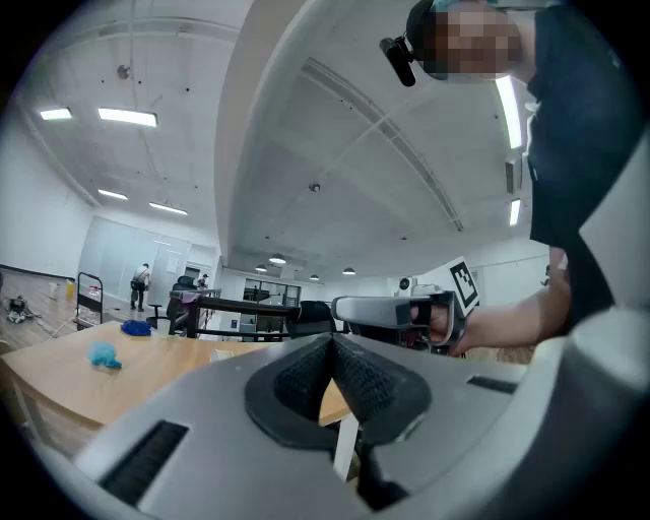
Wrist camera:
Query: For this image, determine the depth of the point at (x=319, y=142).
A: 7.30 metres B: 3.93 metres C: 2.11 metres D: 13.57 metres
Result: C: 2.11 metres
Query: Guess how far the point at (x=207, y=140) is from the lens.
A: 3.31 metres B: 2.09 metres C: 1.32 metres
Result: B: 2.09 metres
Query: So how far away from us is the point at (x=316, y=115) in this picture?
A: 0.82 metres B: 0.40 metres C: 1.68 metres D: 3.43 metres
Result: C: 1.68 metres
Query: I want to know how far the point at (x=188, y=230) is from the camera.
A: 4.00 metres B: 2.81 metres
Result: A: 4.00 metres
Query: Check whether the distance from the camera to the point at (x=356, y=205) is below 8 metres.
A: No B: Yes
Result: B: Yes
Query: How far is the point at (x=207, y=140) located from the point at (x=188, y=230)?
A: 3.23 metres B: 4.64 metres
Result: A: 3.23 metres
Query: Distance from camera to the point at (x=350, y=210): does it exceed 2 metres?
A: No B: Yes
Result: B: Yes
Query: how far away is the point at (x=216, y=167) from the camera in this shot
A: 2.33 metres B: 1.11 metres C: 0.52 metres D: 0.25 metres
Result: B: 1.11 metres
